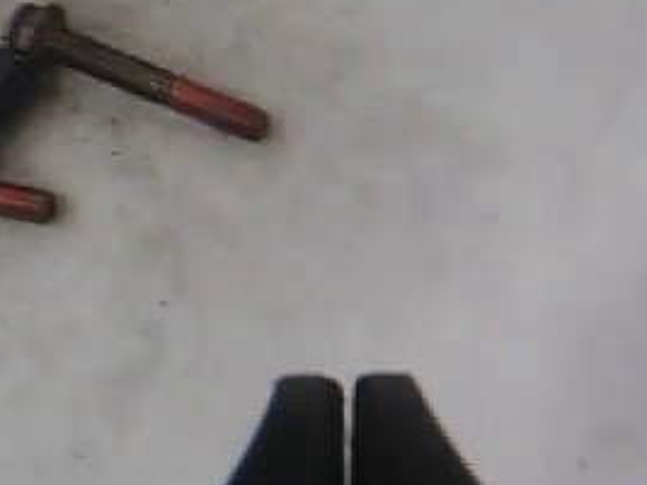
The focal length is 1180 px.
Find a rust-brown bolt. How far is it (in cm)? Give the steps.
Location: (39, 32)
Edges: (10, 20), (267, 116)
Size in pixels = √((267 − 10)² + (116 − 20)²) = 274 px
True size ≈ 7.4 cm
Distance = focal length × true size ÷ size in pixels = 1180 × 7.4 ÷ 274 = 31.9 cm
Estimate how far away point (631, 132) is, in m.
0.314
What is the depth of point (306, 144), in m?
0.323
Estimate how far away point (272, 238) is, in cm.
32.0
